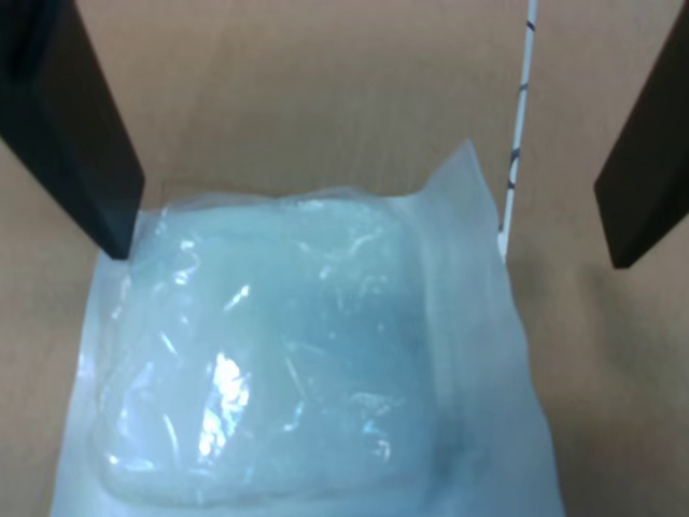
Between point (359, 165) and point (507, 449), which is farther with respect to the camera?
point (359, 165)

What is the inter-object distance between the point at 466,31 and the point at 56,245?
10.9cm

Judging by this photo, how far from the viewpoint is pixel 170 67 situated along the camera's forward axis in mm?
168

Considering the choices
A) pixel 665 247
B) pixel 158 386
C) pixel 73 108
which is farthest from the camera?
pixel 665 247

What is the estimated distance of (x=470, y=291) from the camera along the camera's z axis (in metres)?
0.131

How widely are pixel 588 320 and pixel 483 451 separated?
1.30 inches

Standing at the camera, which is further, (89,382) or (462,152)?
(462,152)

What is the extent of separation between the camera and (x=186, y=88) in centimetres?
16.4

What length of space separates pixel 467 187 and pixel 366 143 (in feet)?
0.084

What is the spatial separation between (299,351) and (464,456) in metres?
0.034

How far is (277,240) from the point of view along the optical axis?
0.121 m

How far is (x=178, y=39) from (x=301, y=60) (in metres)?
0.034

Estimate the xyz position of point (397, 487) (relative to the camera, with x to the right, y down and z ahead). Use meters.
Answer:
(0.008, 0.038, 0.109)

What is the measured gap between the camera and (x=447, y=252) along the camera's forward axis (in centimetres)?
13.4

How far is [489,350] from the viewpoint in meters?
0.125

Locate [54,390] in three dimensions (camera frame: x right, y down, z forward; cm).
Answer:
(-5.6, 2.6, 12.9)

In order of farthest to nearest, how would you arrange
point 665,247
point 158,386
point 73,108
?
point 665,247, point 158,386, point 73,108

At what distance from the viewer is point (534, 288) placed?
0.131m

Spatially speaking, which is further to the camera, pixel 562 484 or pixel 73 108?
pixel 562 484

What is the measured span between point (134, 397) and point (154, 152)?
6.5 cm

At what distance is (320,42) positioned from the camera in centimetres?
16.8

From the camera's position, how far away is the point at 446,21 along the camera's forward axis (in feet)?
0.553

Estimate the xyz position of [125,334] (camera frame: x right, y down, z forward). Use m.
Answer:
(-0.039, 0.014, 0.118)
